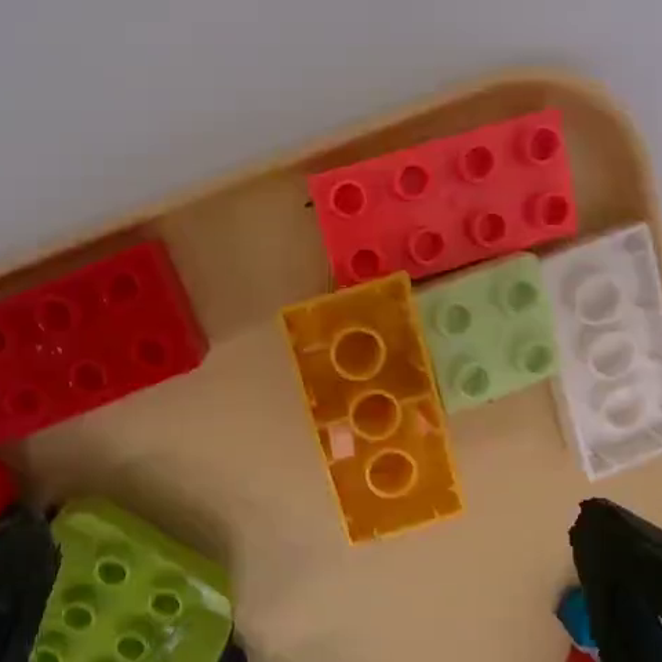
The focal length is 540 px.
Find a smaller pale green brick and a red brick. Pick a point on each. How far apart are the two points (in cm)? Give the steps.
Smaller pale green brick: pixel (488, 333), depth ≈ 13.4 cm
Red brick: pixel (454, 193), depth ≈ 13.4 cm
Offset in the image plane ≈ 3.6 cm
Depth offset = 13.4 - 13.4 = 0.0 cm
Total distance = √(offset in the image plane² + depth offset²) = √(3.6² + 0.0²) = 3.6 cm
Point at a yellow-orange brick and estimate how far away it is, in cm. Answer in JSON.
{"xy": [374, 415], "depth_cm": 13.3}
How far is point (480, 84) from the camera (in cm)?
13.5
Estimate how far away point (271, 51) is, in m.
0.137
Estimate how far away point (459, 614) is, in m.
0.173
